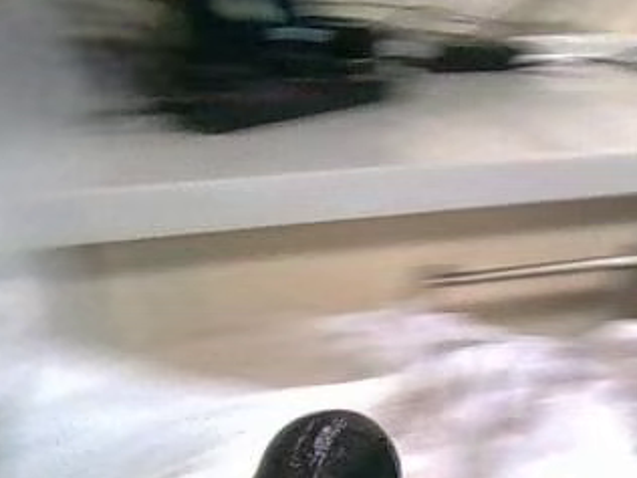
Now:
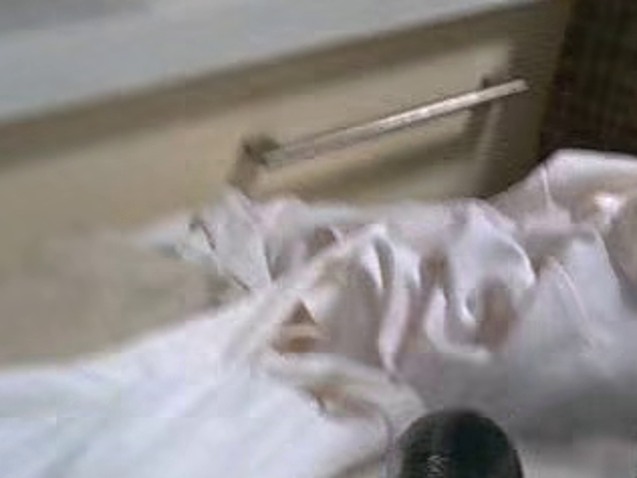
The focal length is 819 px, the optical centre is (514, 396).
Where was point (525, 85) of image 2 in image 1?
out of view
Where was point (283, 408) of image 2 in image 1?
hidden
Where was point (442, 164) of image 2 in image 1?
[595, 312]
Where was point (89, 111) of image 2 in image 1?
[331, 218]
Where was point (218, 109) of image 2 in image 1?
[423, 234]
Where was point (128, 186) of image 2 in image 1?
[342, 275]
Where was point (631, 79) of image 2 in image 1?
out of view
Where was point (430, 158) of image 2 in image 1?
[585, 304]
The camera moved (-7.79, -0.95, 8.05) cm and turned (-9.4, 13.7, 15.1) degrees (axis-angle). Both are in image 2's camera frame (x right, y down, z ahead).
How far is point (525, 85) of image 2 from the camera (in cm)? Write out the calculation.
In image 1: out of view, so can't triangulate
Depth ~ 58.7 cm
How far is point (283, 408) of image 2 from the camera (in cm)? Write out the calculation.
In image 1: hidden, so can't triangulate
Depth ~ 18.8 cm
